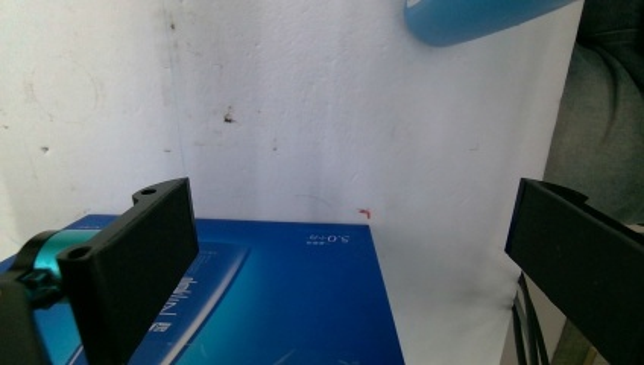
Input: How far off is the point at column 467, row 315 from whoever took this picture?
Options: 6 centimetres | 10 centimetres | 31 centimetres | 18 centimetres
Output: 31 centimetres
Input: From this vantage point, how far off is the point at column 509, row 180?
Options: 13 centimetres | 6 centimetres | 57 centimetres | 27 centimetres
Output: 27 centimetres
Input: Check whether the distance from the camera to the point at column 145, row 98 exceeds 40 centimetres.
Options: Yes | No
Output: No
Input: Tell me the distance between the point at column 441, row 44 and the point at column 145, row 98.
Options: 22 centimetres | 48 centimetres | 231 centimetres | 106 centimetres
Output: 22 centimetres
